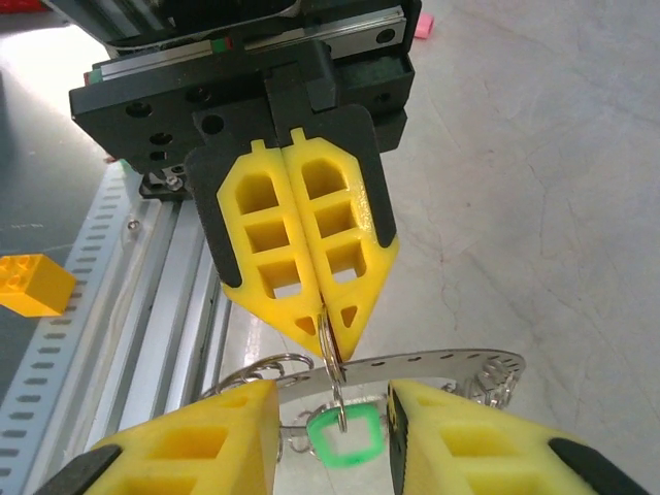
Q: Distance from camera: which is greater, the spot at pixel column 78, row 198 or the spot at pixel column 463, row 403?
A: spot at pixel column 78, row 198
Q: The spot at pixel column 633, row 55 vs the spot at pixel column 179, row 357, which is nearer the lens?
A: spot at pixel column 179, row 357
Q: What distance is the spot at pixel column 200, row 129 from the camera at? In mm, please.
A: 114
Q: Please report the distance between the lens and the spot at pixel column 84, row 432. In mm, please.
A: 256
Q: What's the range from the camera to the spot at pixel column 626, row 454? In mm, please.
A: 211
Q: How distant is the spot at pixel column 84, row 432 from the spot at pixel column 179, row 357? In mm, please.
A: 72
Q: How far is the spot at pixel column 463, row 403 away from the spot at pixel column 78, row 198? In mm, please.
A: 396
